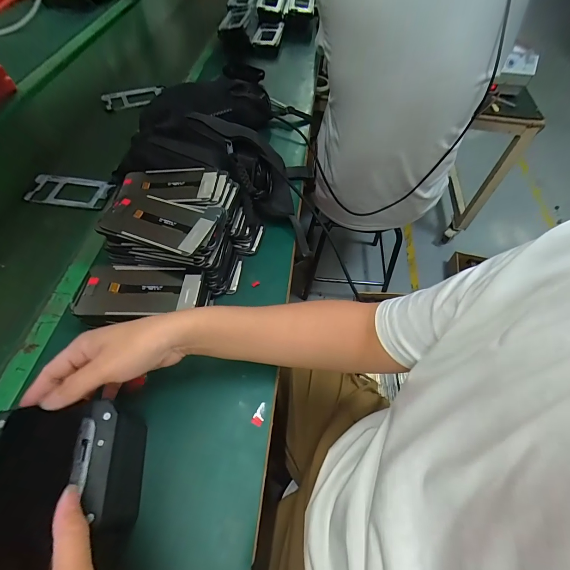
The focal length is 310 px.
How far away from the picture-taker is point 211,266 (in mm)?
421

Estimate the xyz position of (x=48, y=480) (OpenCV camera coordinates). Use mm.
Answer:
(-311, 256, 414)

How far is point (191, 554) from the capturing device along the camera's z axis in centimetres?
30.8

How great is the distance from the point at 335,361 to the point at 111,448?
0.239 meters

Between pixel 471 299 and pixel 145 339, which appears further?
pixel 145 339

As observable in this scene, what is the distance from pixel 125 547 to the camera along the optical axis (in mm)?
300

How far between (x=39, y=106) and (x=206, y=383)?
2.718 feet

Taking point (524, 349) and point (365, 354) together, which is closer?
point (524, 349)

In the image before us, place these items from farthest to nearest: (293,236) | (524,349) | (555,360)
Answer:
1. (293,236)
2. (524,349)
3. (555,360)

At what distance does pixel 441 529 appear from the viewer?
0.214m

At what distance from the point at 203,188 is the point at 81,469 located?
373 mm

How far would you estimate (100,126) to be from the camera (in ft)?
2.603

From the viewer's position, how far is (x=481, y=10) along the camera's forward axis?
0.488 m

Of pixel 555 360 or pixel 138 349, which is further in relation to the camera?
pixel 138 349

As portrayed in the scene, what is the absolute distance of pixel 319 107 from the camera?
116.3 centimetres

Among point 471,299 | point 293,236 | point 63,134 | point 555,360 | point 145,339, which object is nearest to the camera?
point 555,360

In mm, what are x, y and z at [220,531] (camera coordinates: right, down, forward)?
(-66, 249, 318)

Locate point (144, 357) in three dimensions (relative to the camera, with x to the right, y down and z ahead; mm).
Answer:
(-130, 67, 291)

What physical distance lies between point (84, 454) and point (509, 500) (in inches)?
12.76

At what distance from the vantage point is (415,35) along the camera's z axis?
0.393 meters

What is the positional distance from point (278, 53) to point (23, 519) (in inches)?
43.72

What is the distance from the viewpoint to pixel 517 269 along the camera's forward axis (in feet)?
0.779

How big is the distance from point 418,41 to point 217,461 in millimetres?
575
